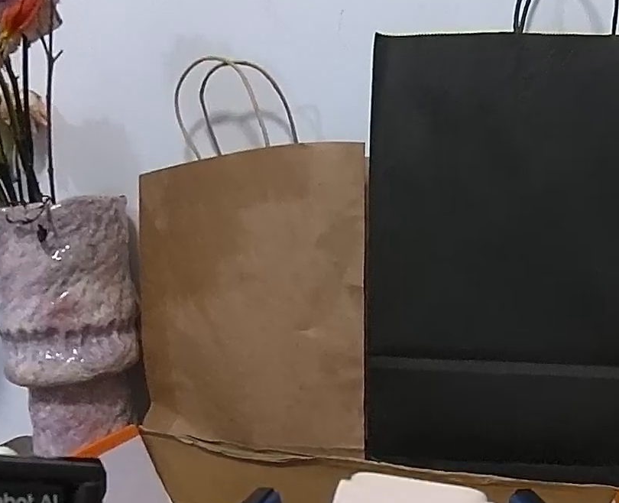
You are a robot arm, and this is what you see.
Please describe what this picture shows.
A brown paper bag and a taller black bag stand against a pale wall beside a textured, glazed vase holding flowers, with parts of other objects along the bottom edge.
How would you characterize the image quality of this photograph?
Slightly soft and grainy
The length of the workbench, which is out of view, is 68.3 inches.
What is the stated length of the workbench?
The stated length of the workbench is 68.3 inches.
Find which of pixel (394, 86) and pixel (131, 195) lies farther from the camera.
pixel (131, 195)
Quick one: depth of the box seen at (212, 472)?
approx. 36.4 cm
